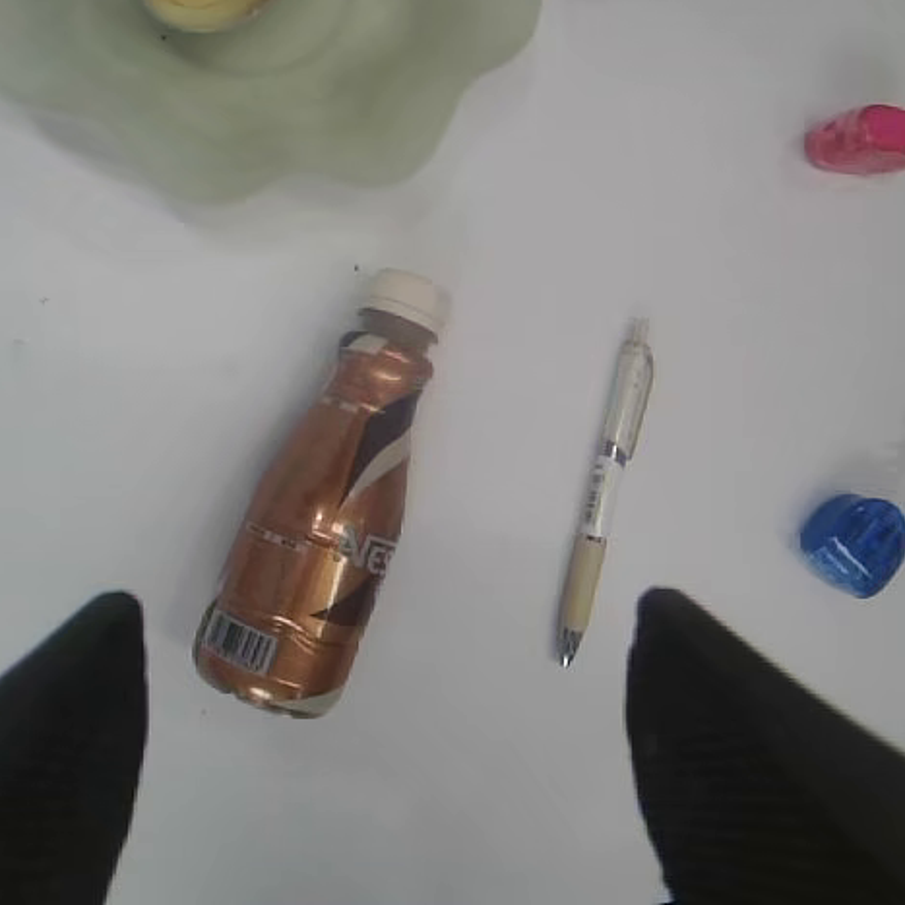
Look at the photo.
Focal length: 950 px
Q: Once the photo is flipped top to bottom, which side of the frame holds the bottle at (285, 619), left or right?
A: Left
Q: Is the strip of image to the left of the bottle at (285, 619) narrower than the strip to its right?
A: Yes
